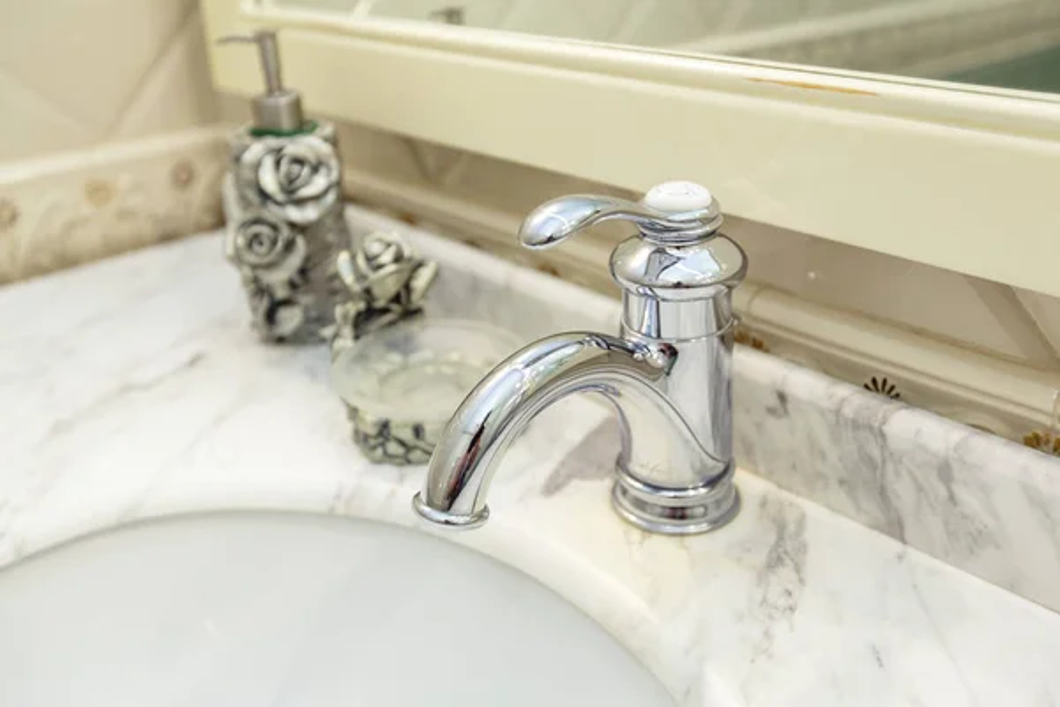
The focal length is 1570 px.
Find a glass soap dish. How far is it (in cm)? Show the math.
Pixel: (414, 382)
Edges: (354, 425), (497, 327)
Apparent span = √((497 - 354)² + (425 - 327)²) = 173 px
Real span ≈ 9.2 cm
Distance from the camera = focal length × real span / apparent span = 1570 × 9.2 / 173 = 83.5 cm
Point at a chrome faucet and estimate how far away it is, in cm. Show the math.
Pixel: (622, 370)
Edges: (477, 525), (718, 207)
Apparent span = √((718 - 477)² + (525 - 207)²) = 399 px
Real span ≈ 17.4 cm
Distance from the camera = focal length × real span / apparent span = 1570 × 17.4 / 399 = 68.5 cm
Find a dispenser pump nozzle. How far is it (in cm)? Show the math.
Pixel: (276, 94)
Edges: (255, 32), (287, 131)
Apparent span = √((287 - 255)² + (131 - 32)²) = 104 px
Real span ≈ 5.8 cm
Distance from the camera = focal length × real span / apparent span = 1570 × 5.8 / 104 = 87.6 cm
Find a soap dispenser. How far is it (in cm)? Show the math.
Pixel: (285, 211)
Edges: (267, 30), (295, 342)
Apparent span = √((295 - 267)² + (342 - 30)²) = 313 px
Real span ≈ 17.5 cm
Distance from the camera = focal length × real span / apparent span = 1570 × 17.5 / 313 = 87.8 cm
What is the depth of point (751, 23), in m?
0.77
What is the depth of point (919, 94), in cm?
65.5
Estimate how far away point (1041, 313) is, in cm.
67.5
